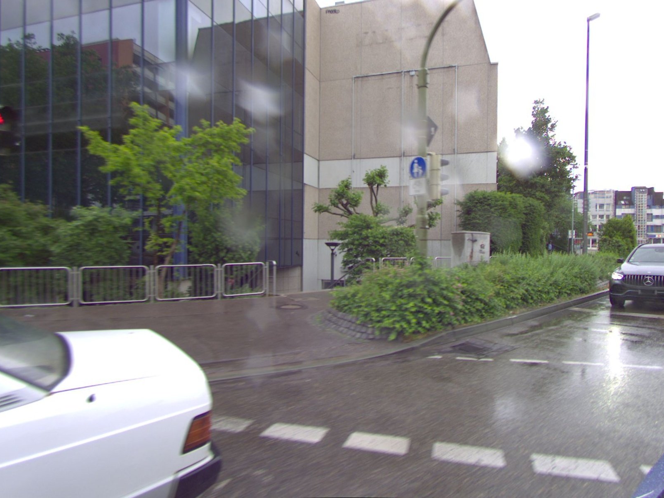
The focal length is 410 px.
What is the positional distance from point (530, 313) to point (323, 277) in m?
17.3

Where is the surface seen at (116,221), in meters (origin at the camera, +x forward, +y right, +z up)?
(9.80, -4.98, 0.61)

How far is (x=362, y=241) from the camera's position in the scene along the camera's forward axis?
14.2 meters

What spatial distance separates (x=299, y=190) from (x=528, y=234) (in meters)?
13.5

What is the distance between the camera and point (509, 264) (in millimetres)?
11122

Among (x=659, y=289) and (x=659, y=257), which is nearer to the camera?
(x=659, y=289)

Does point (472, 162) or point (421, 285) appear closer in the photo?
point (421, 285)

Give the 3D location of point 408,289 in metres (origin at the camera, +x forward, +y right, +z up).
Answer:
(7.14, 1.34, -0.68)

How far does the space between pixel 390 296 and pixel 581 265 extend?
379 inches

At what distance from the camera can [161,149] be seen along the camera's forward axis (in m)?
9.64

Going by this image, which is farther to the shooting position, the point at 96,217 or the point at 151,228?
the point at 151,228

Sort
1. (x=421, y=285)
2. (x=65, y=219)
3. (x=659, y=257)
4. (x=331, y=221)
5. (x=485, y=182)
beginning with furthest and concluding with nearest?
(x=331, y=221) > (x=485, y=182) > (x=659, y=257) > (x=65, y=219) > (x=421, y=285)

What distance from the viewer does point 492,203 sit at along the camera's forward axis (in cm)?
1873

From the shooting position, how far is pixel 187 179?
9.35 metres

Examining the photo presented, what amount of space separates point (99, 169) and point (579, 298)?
39.4 feet

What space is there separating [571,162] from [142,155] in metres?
31.8

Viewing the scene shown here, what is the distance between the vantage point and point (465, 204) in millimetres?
19553

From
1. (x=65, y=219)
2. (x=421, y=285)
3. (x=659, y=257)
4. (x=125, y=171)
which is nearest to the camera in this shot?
(x=421, y=285)

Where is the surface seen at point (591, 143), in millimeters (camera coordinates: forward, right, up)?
(19678, 12792, 4996)

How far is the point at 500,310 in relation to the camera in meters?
8.20

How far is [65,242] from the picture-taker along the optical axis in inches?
376

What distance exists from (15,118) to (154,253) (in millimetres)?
7168

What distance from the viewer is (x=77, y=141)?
599 inches
